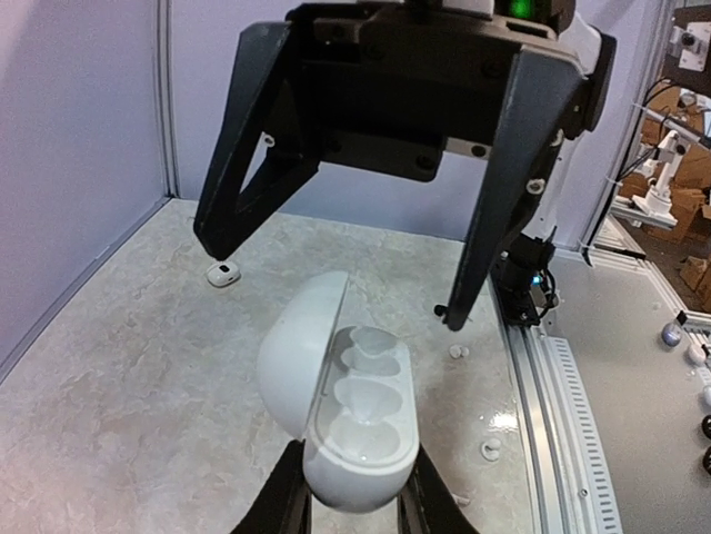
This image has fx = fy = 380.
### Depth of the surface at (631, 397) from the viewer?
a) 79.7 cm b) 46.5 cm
b

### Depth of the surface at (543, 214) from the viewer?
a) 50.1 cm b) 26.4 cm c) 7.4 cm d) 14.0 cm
a

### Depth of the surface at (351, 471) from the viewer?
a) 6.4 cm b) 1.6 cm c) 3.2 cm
a

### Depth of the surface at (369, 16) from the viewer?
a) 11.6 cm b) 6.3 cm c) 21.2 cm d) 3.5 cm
a

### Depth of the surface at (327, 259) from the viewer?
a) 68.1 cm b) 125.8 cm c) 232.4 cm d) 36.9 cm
a

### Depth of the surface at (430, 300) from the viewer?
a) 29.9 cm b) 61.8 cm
b

